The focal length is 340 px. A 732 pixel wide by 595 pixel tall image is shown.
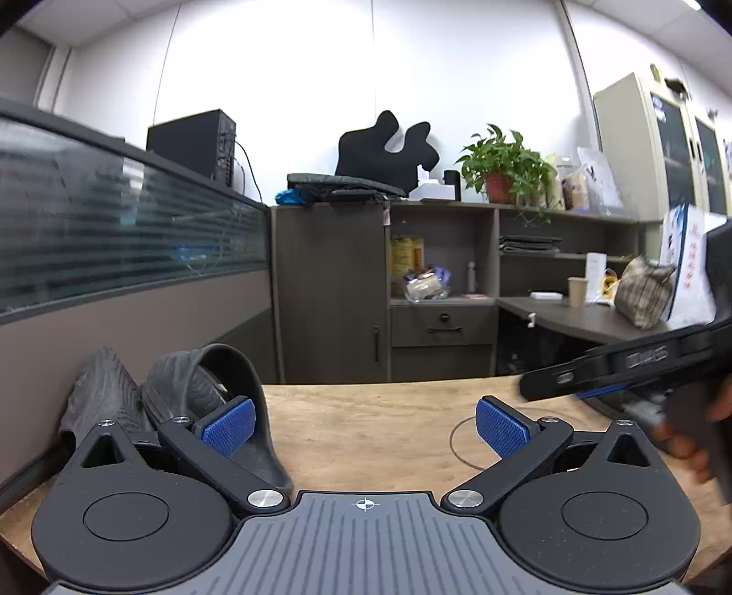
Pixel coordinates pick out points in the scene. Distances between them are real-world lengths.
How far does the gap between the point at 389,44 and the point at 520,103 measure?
73.9cm

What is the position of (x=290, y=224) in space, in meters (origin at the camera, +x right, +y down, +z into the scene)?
(-0.274, -0.324, 1.163)

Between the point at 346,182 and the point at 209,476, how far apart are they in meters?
1.11

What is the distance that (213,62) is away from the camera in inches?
51.54

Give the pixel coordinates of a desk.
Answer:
(576,315)

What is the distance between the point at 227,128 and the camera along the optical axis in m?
1.18

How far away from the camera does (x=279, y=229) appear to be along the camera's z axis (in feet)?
3.83

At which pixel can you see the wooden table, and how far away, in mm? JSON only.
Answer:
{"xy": [366, 425], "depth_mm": 392}

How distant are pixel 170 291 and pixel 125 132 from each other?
1.65 m

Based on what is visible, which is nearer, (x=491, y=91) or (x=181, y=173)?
(x=181, y=173)

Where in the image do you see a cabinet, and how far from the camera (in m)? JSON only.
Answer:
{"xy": [330, 293], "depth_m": 1.199}

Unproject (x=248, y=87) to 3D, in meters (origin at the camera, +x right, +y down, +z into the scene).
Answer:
(-0.597, -1.143, 1.350)

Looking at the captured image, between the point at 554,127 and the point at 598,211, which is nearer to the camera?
the point at 598,211

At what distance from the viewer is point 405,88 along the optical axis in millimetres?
1371

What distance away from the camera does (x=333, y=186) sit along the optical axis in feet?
3.58

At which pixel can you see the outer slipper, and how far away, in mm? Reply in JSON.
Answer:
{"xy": [103, 389], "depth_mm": 221}

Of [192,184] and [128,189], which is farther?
[192,184]

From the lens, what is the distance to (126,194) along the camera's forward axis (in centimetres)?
38.7

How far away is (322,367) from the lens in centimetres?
124.9

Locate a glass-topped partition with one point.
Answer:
(137, 238)

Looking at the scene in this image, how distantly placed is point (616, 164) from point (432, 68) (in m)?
1.04

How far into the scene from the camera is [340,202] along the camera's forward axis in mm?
1135
